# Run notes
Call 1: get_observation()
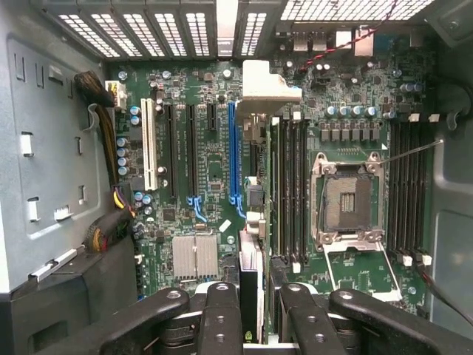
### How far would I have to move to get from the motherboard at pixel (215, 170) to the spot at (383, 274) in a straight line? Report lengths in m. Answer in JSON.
{"estimate_m": 0.211}

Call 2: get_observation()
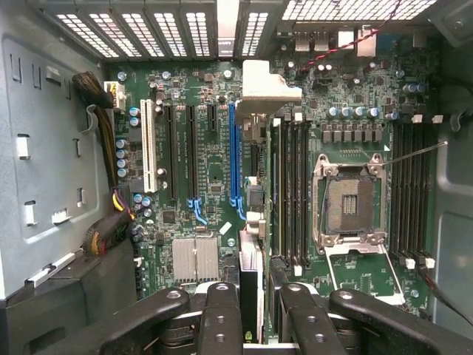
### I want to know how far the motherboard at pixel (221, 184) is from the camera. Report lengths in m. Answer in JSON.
{"estimate_m": 0.288}

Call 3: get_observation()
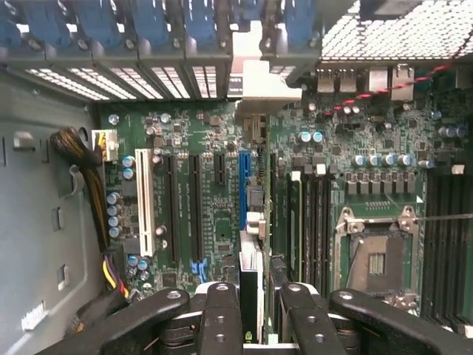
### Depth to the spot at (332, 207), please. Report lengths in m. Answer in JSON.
{"estimate_m": 0.250}

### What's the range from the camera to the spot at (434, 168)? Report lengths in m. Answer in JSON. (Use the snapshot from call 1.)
{"estimate_m": 0.300}

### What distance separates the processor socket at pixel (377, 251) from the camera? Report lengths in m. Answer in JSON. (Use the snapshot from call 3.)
{"estimate_m": 0.254}

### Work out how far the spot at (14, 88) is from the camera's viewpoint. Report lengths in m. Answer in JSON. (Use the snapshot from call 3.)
{"estimate_m": 0.147}

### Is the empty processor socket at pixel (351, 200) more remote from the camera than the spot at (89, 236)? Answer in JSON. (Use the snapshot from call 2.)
{"estimate": true}

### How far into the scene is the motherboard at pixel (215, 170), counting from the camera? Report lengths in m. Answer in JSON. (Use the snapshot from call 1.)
{"estimate_m": 0.291}

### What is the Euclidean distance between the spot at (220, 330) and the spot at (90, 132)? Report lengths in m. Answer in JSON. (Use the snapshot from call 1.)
{"estimate_m": 0.223}

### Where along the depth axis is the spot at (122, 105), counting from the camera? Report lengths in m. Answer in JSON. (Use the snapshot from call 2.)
{"estimate_m": 0.267}

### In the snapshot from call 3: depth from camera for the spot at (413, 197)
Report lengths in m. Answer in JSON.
{"estimate_m": 0.253}

